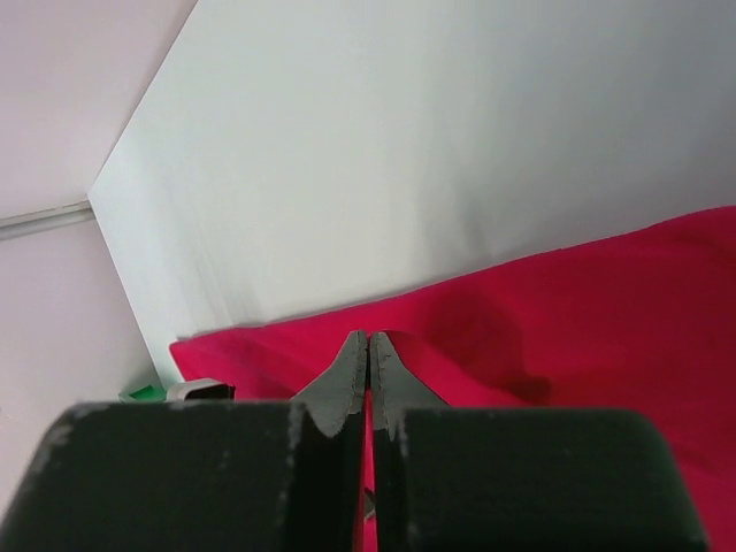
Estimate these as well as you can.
The z-distance from the camera to the spot at (214, 418) is 3.7 centimeters.
As the crow flies, the spot at (214, 418) to the spot at (43, 346) is 88.9 centimeters.
Of the spot at (125, 457) and the spot at (50, 357), the one sitting further away is the spot at (50, 357).
Seen from the camera, of the spot at (53, 376) and the spot at (224, 528) the further one is the spot at (53, 376).
The estimated depth of the spot at (43, 346) from the camera is 72.1 centimeters.
The distance between the lens and the spot at (78, 242) is 76.1 centimeters.
